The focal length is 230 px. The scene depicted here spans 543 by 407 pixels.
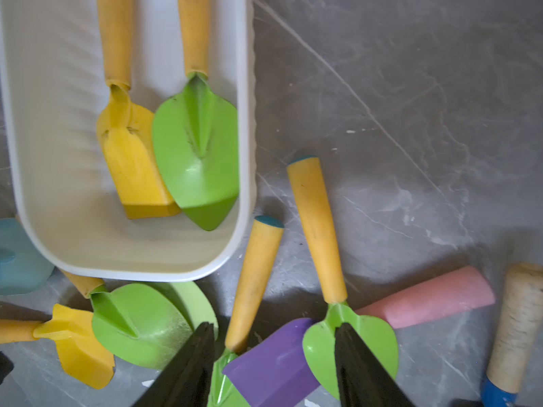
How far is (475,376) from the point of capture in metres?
0.187

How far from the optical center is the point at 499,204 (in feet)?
0.566

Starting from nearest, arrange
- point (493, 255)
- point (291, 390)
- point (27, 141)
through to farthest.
point (27, 141)
point (493, 255)
point (291, 390)

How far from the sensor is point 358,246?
191 millimetres

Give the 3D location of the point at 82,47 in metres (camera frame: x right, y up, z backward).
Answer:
(-0.156, 0.120, -0.188)

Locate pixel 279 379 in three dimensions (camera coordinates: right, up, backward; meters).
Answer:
(0.007, -0.144, -0.201)

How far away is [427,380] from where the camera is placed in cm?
19.3

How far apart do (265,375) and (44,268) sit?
242 mm

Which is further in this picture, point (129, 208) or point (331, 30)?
point (129, 208)

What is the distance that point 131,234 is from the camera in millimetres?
198

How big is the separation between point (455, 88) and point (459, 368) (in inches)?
8.19

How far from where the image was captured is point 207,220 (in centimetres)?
19.6

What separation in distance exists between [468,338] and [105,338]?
309mm

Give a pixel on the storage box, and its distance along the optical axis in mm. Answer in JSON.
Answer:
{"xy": [54, 140], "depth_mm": 171}

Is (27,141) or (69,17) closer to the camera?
(27,141)

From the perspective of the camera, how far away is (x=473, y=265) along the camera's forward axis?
0.589ft

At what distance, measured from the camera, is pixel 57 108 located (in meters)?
0.172

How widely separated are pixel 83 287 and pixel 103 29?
19.4cm
